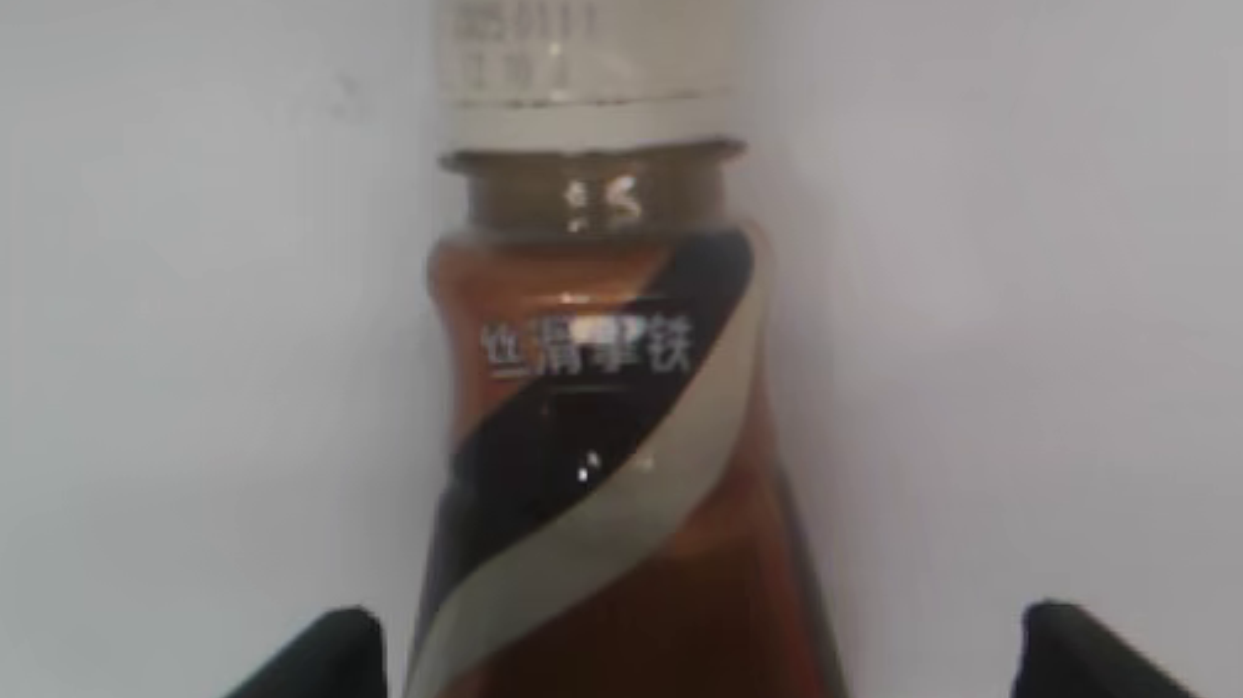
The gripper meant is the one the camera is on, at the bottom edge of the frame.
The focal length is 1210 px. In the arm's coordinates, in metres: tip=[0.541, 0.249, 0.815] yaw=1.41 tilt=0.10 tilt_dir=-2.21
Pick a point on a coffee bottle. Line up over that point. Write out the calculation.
Coffee bottle: pixel (615, 635)
Where the gripper would land: (699, 693)
Error right in the image ≈ -0.008 m
Error up in the image ≈ 0.007 m
Image right, in the arm's axes = (cos(yaw), sin(yaw)) = (cos(1.41), sin(1.41)) = (0.160, 0.987)
Image up, in the arm's axes = (-sin(yaw), cos(yaw)) = (-0.987, 0.160)
Move = error right · image right + error up · image up = -0.008 · (0.160, 0.987) + 0.007 · (-0.987, 0.160) = (-0.008, -0.007) m
Target = tip + move = (0.541, 0.249) + (-0.008, -0.007) = (0.533, 0.242) m
Distance to move = √((-0.008)² + (-0.007)²) = 0.011 m
Lined up before the move (within 0.02 m)? 0.011 < 0.02, so yes
